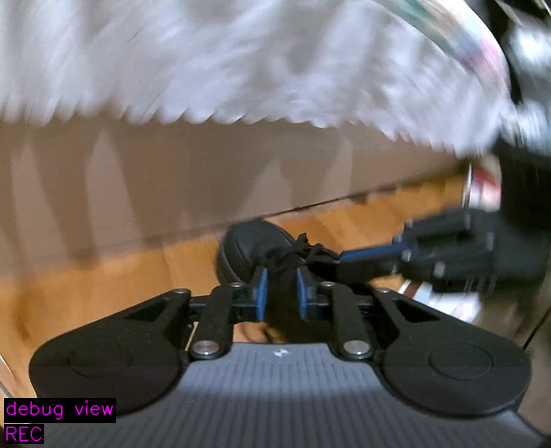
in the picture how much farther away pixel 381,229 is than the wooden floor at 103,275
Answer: Approximately 7.4 in.
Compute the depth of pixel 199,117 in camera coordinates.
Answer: Maybe 11.2 in.
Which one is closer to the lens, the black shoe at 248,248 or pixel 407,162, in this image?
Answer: Closer: the black shoe at 248,248
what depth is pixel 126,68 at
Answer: It's roughly 8.1 in from the lens.
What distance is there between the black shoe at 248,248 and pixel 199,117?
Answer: They're about 6.6 in apart.
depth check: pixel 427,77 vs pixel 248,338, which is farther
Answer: Pixel 427,77 lies farther out.
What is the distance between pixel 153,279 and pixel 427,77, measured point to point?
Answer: That's roughly 24.3 in.
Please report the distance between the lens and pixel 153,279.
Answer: 12.4 in or so.
